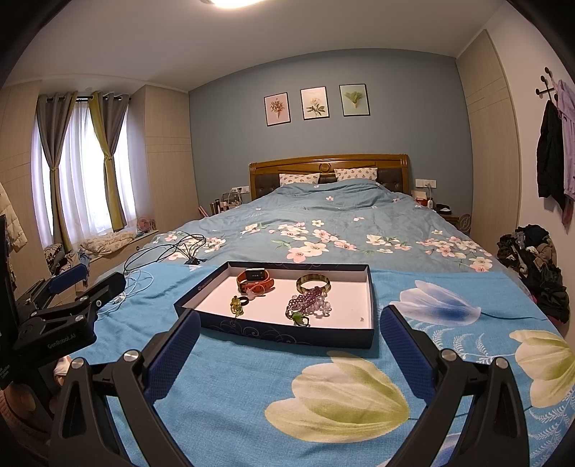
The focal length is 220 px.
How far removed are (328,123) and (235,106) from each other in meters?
1.235

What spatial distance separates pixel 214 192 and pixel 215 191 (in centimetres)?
2.2

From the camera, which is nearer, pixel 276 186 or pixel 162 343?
pixel 162 343

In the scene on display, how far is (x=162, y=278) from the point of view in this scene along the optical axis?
18.81 inches

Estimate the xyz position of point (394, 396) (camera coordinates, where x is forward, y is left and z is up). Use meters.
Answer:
(0.166, -0.105, -0.148)

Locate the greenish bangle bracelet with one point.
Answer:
(313, 282)

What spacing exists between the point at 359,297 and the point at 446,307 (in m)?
0.152

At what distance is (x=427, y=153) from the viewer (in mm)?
1893

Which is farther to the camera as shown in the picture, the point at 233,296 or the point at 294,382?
the point at 233,296

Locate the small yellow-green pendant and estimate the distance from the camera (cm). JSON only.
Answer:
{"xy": [236, 305], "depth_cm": 35.5}

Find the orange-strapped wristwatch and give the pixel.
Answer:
(256, 280)

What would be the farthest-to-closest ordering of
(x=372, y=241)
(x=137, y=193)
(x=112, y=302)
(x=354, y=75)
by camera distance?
(x=137, y=193), (x=354, y=75), (x=372, y=241), (x=112, y=302)

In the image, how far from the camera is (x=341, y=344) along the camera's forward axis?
0.810 feet

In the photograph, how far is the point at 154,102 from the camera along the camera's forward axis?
1.924m

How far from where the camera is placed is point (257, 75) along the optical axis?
2.113 m

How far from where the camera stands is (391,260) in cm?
64.0

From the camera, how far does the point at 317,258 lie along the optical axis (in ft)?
2.185

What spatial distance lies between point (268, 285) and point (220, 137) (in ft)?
9.195

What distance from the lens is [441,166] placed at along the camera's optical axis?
1884 mm

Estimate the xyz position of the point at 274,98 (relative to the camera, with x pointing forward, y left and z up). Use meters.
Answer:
(2.183, 0.176, 1.791)
